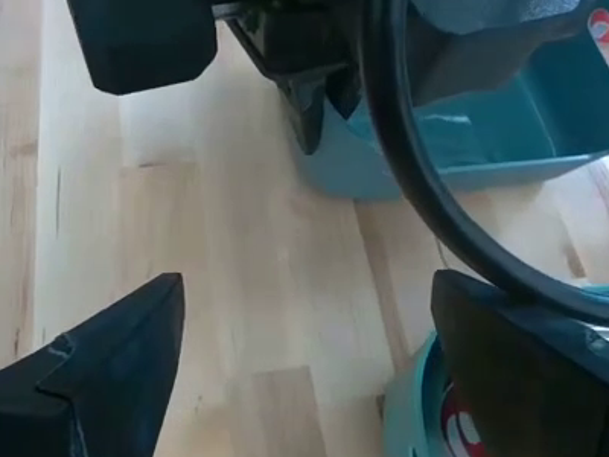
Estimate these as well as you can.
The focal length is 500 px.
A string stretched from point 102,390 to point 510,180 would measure 28 cm.
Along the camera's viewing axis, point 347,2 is 16 cm out.
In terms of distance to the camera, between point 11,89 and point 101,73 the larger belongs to point 11,89.
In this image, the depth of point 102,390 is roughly 7 cm.
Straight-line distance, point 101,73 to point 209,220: 14 cm.
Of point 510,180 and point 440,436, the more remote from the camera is point 510,180.
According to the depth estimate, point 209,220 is 27 cm from the camera.
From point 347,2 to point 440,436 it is 15 cm.
